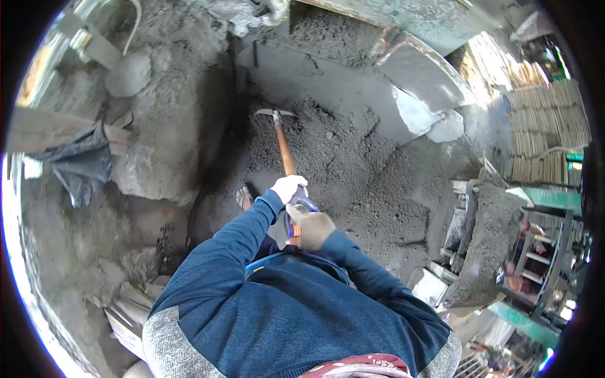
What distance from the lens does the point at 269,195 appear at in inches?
21.06

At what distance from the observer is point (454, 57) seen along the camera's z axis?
1078mm

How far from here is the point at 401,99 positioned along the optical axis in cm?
82.5

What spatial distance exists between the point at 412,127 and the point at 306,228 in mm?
979

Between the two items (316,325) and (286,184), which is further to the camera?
(286,184)

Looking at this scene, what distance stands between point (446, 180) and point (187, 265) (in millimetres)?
1727

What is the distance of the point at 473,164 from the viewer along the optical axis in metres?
1.28

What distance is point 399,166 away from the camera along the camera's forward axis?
4.542ft

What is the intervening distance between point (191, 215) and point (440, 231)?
1.94 metres

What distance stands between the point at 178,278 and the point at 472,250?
3.287 ft

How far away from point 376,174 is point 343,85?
2.276ft

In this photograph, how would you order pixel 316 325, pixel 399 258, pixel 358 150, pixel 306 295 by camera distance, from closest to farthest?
pixel 316 325, pixel 306 295, pixel 358 150, pixel 399 258

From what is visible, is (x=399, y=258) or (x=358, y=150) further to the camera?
(x=399, y=258)

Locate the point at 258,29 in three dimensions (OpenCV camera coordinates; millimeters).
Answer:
(-188, -726, 632)

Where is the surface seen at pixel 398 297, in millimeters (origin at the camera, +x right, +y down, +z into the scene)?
(207, 225, 326)

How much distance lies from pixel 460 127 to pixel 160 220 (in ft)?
7.02

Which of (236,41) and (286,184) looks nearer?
(286,184)

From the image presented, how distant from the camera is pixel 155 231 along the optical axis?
3.315 ft

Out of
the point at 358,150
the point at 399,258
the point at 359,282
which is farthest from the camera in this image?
the point at 399,258

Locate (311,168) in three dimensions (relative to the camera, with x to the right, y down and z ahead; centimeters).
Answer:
(7.7, -14.7, 129.4)

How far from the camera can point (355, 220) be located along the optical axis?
54.87 inches

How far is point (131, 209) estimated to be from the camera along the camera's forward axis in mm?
886

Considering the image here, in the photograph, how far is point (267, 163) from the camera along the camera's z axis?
1.29 m
